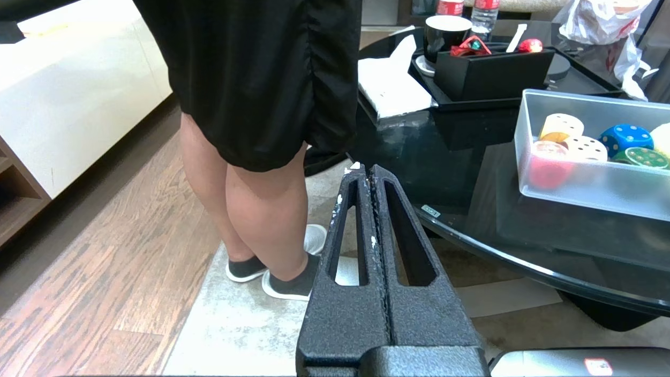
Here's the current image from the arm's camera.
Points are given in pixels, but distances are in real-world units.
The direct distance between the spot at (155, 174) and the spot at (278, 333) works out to 30.1 inches.
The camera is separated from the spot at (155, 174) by 48.2 inches.
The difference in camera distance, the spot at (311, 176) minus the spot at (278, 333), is 16.6 inches.
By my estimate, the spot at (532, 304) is 33.7 inches from the camera.
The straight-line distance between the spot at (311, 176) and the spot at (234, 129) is 31.9 inches.
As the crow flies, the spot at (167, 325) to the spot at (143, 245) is 11.2 inches.
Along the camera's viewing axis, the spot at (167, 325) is 32.8 inches out.
